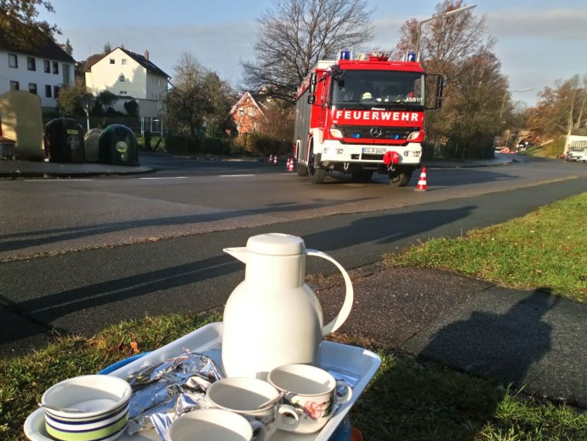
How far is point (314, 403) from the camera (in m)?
1.215
